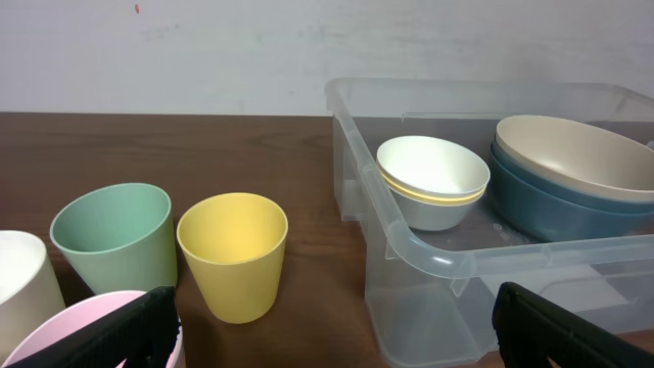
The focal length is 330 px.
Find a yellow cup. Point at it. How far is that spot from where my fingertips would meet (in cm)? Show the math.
Where the fingertips would meet: at (325, 302), depth: about 9.5 cm
Yellow cup: at (233, 254), depth: about 28.3 cm
Forward = object depth - fingertip depth = 28.3 - 9.5 = 18.8 cm
Right of the fingertips: about -8.1 cm
Down from the fingertips: about 2.5 cm
Distance = sqrt(forward^2 + right^2 + down^2) = sqrt(18.8^2 + (-8.1)^2 + 2.5^2) = 20.6 cm
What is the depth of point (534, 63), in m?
0.586
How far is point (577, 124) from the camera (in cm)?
39.8
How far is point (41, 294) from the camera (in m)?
0.199
